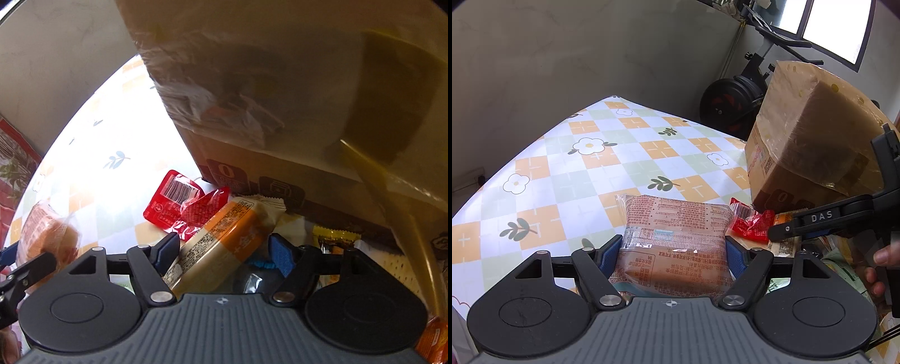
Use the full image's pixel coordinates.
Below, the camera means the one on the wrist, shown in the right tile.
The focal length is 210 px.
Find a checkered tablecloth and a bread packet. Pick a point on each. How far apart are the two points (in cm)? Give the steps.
Checkered tablecloth: at (592, 168), depth ≈ 28.5 cm
Bread packet: at (676, 224), depth ≈ 13.8 cm
Gap in the image plane ≈ 13.1 cm
Depth gap = 28.5 − 13.8 = 14.7 cm
Straight-line distance = √(gap in the image plane² + depth gap²) = √(13.1² + 14.7²) = 19.7 cm
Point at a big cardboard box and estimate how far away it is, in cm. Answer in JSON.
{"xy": [802, 145], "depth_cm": 22.2}
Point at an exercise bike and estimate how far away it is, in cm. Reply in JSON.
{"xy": [735, 103], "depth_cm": 117.8}
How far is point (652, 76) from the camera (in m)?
1.100
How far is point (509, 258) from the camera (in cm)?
15.3
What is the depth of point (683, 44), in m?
1.057
